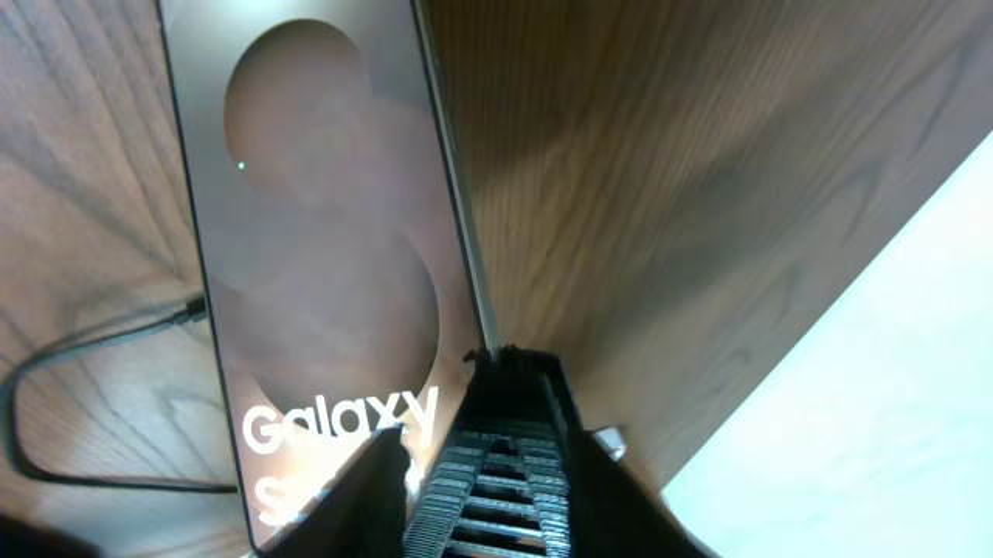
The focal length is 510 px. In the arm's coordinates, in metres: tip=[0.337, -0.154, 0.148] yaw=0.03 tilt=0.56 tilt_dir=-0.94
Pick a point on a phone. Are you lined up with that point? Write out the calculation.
Phone: pixel (349, 303)
Going straight down, the gripper lands at: (446, 311)
Gap right in the picture ≈ -0.021 m
Gap up in the picture ≈ -0.007 m
Picture right, in the arm's axes = (cos(yaw), sin(yaw)) = (cos(0.03), sin(0.03)) = (1.000, 0.030)
Picture up, in the arm's axes = (-sin(yaw), cos(yaw)) = (-0.030, 1.000)
Move = gap right · picture right + gap up · picture up = -0.021 · (1.000, 0.030) + (-0.007) · (-0.030, 1.000) = (-0.021, -0.008) m
New position = tip + move = (0.337, -0.154) + (-0.021, -0.008) = (0.316, -0.162) m
Length of the move = √((-0.021)² + (-0.008)²) = 0.022 m
Lined up (within 0.02 m)? 0.022 ≥ 0.02, so no
